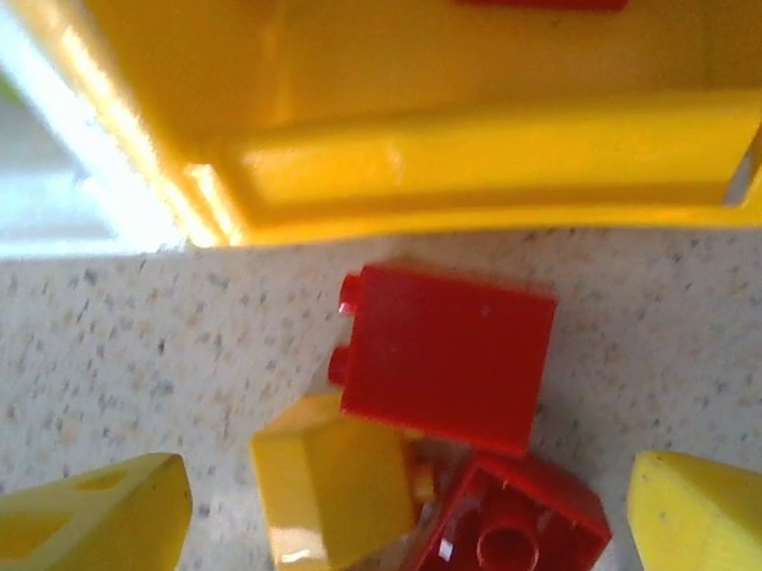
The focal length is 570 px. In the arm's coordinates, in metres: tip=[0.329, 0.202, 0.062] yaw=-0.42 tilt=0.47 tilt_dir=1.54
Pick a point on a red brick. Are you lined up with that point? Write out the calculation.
Red brick: at (443, 355)
Where the gripper would land: (425, 444)
Offset right in the image ~ 0.004 m
Offset up in the image ~ 0.018 m
Image right, in the arm's axes = (cos(yaw), sin(yaw)) = (cos(-0.42), sin(-0.42)) = (0.913, -0.408)
Image up, in the arm's axes = (-sin(yaw), cos(yaw)) = (0.408, 0.913)
Move = offset right * image right + offset up * image up = 0.004 * (0.913, -0.408) + 0.018 * (0.408, 0.913) = (0.011, 0.015) m
Target = tip + move = (0.329, 0.202) + (0.011, 0.015) = (0.340, 0.217) m
Length of the move = sqrt(0.011**2 + 0.015**2) = 0.019 m
Lined up (within 0.02 m)? 0.019 < 0.02, so yes
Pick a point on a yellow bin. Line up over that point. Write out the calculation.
Yellow bin: at (483, 160)
Where the gripper would land: (425, 444)
Offset right in the image ~ 0.013 m
Offset up in the image ~ 0.054 m
Image right, in the arm's axes = (cos(yaw), sin(yaw)) = (cos(-0.42), sin(-0.42)) = (0.913, -0.408)
Image up, in the arm's axes = (-sin(yaw), cos(yaw)) = (0.408, 0.913)
Move = offset right * image right + offset up * image up = 0.013 * (0.913, -0.408) + 0.054 * (0.408, 0.913) = (0.034, 0.044) m
Target = tip + move = (0.329, 0.202) + (0.034, 0.044) = (0.363, 0.246) m
Length of the move = sqrt(0.034**2 + 0.044**2) = 0.056 m
Lined up before the move (within 0.02 m)? 0.056 >= 0.02, so no
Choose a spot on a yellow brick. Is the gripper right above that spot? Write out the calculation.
Yellow brick: at (332, 485)
Where the gripper would land: (425, 444)
Offset right in the image ~ -0.020 m
Offset up in the image ~ -0.011 m
Image right, in the arm's axes = (cos(yaw), sin(yaw)) = (cos(-0.42), sin(-0.42)) = (0.913, -0.408)
Image up, in the arm's axes = (-sin(yaw), cos(yaw)) = (0.408, 0.913)
Move = offset right * image right + offset up * image up = -0.020 * (0.913, -0.408) + (-0.011) * (0.408, 0.913) = (-0.023, -0.002) m
Target = tip + move = (0.329, 0.202) + (-0.023, -0.002) = (0.306, 0.200) m
Length of the move = sqrt((-0.023)**2 + (-0.002)**2) = 0.023 m
Lined up (within 0.02 m)? 0.023 >= 0.02, so no
